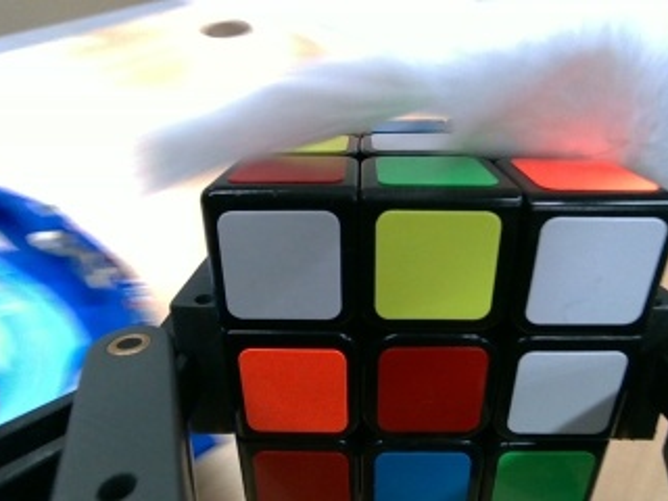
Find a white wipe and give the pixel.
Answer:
[497, 94]

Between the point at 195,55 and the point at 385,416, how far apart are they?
389 mm

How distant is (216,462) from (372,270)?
0.366 feet

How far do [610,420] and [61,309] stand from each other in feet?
0.618

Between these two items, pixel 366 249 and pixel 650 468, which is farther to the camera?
pixel 650 468

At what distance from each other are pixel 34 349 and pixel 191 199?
0.357 feet

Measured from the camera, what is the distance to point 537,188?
6.0 cm

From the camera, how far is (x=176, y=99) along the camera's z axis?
330 millimetres

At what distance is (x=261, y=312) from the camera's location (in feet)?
0.221

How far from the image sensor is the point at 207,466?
143 mm

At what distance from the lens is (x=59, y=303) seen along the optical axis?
7.28 inches

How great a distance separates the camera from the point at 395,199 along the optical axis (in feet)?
0.195

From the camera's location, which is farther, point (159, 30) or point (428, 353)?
point (159, 30)

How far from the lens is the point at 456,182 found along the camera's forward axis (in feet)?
0.201

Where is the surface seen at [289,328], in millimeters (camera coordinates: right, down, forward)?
(-7, 12, 68)

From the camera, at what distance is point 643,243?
0.058m

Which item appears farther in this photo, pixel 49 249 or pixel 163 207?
pixel 163 207

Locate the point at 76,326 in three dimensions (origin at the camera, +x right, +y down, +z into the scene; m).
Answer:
(-0.097, 0.029, 0.176)
